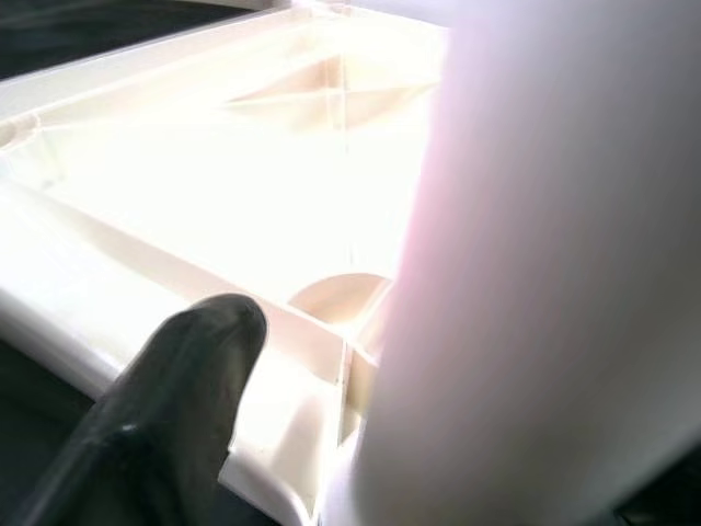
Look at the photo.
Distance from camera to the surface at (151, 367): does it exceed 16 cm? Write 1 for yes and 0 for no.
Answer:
0
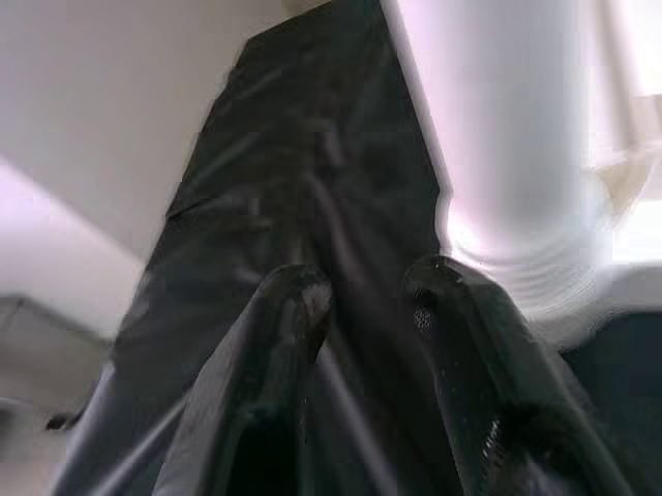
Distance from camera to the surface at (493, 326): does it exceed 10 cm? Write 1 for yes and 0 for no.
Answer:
0
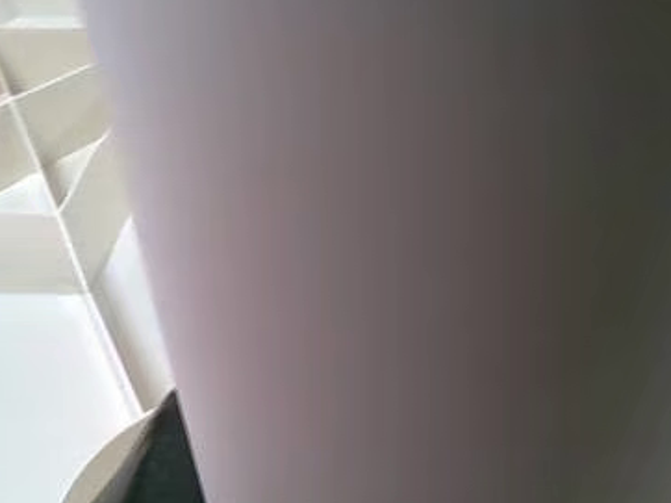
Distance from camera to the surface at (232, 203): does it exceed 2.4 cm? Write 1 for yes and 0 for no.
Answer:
1
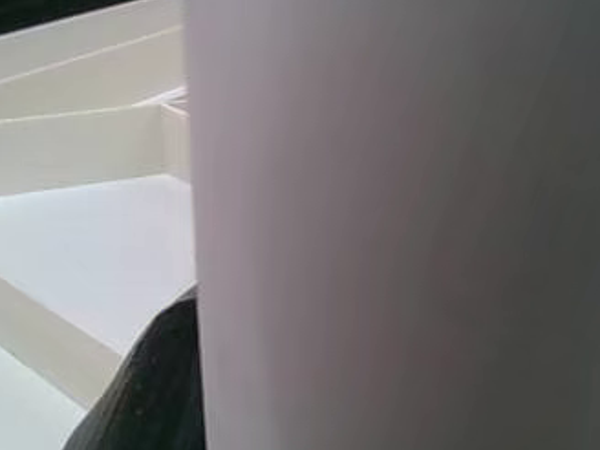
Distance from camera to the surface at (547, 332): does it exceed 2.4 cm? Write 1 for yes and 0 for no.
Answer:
1
